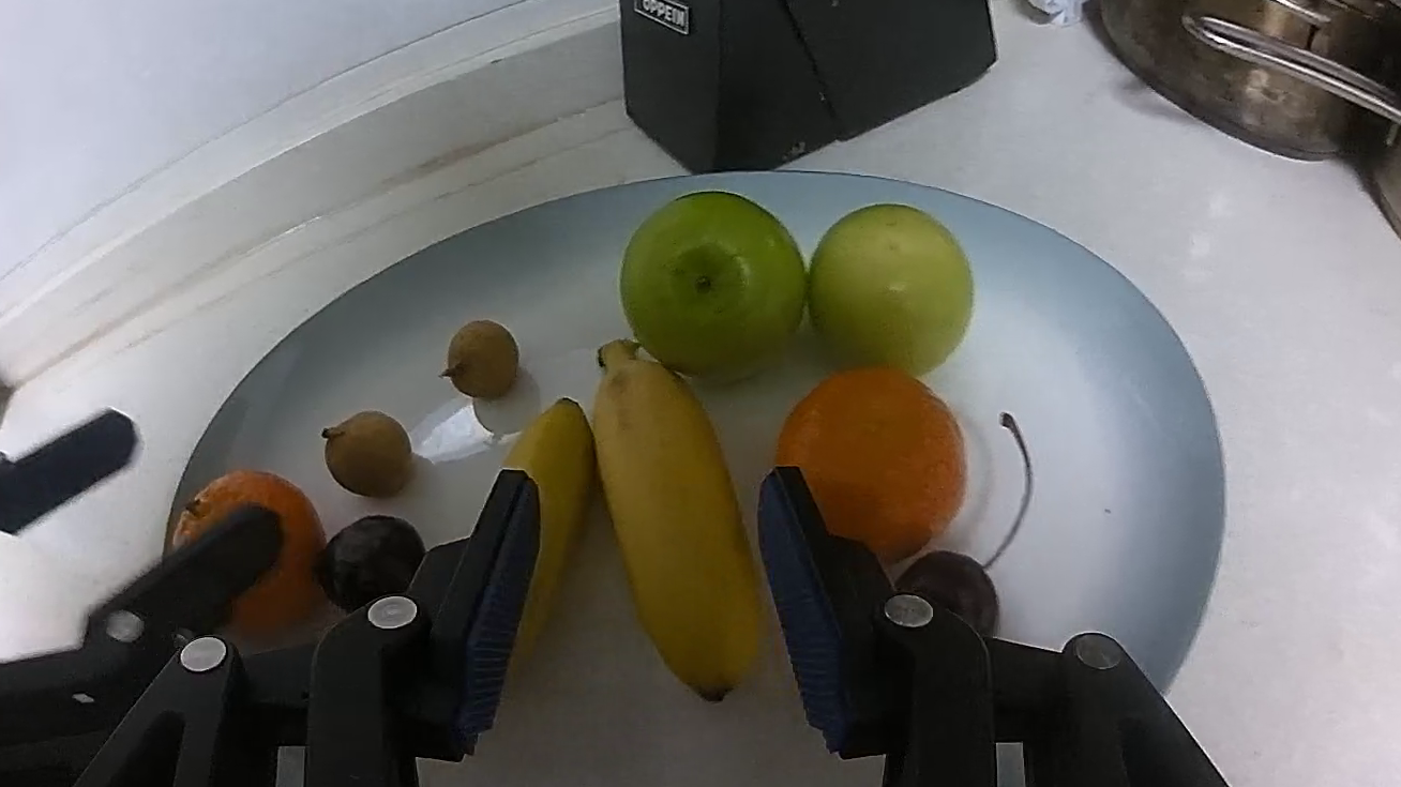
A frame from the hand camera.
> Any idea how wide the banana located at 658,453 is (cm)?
2.8 cm
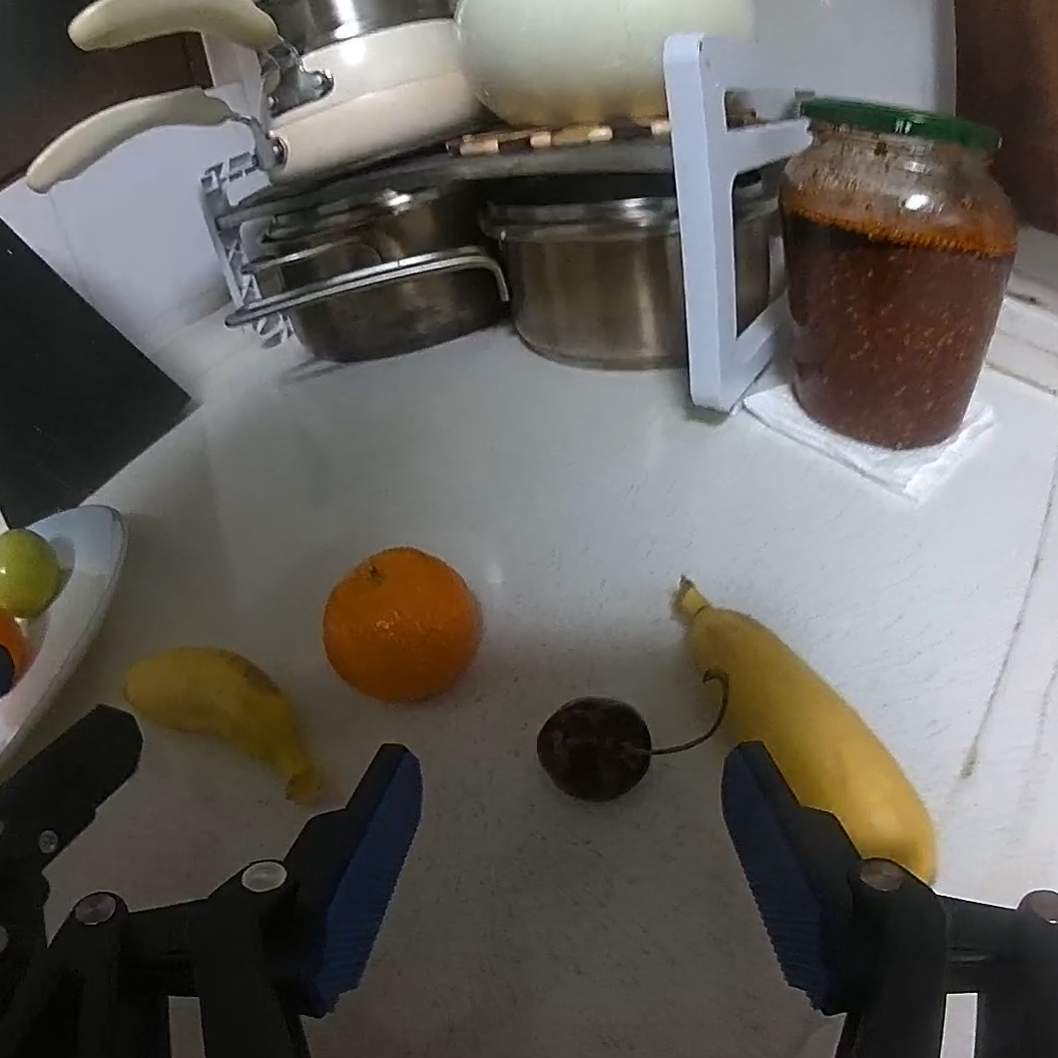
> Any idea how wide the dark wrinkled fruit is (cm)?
2.7 cm
